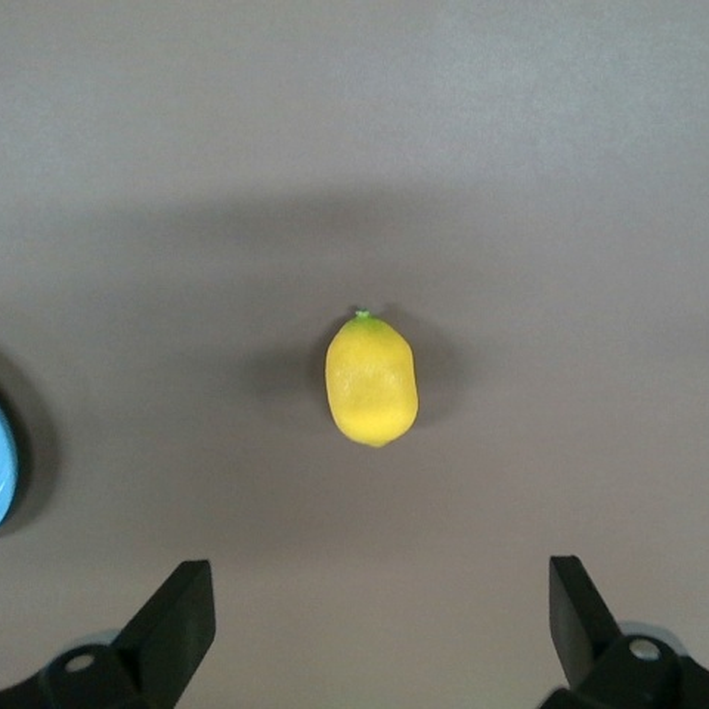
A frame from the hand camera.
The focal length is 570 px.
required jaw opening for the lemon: 0.057 meters.
